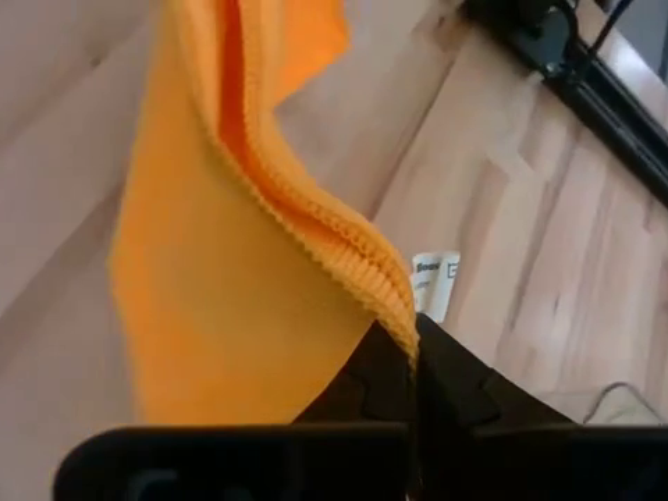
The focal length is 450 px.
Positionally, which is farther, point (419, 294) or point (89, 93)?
point (419, 294)

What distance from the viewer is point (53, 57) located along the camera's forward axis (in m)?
0.25

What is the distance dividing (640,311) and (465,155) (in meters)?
0.25

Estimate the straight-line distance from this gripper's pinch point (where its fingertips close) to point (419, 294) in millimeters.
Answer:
211

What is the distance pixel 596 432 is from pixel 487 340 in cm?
31.9

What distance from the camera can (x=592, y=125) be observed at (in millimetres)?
454

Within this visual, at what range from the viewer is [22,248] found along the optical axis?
22.3 cm

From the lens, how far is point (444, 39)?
1.268ft

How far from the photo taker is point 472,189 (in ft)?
1.18

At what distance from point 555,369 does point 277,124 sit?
0.952 feet

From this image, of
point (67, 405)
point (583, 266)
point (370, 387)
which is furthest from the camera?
point (583, 266)

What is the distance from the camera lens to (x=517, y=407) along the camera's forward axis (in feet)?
0.20

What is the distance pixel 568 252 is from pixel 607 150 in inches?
5.92

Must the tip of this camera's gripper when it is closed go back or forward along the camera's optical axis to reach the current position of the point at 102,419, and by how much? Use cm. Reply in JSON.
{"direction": "forward", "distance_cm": 11.2}

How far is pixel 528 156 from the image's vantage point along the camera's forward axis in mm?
402

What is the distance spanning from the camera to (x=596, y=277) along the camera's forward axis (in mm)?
408

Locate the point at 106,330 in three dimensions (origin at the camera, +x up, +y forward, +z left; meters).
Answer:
(-0.039, 0.229, 0.111)

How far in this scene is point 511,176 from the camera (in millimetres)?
386

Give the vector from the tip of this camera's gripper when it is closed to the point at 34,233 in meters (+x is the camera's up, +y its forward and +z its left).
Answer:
(0.028, 0.118, 0.162)

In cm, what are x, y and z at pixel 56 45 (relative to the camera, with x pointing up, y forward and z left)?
(10.9, 25.0, 14.6)

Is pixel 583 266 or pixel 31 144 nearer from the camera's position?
pixel 31 144

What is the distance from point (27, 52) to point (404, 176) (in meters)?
0.23

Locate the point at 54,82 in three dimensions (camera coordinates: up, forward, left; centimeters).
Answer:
(8.7, 24.5, 14.5)

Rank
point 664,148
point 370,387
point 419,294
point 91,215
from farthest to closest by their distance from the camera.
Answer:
point 664,148 → point 419,294 → point 91,215 → point 370,387

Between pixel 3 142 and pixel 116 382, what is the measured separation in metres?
0.13

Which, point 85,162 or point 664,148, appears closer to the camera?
point 85,162

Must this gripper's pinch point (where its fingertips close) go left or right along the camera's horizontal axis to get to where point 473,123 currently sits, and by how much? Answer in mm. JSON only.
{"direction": "right", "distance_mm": 102}
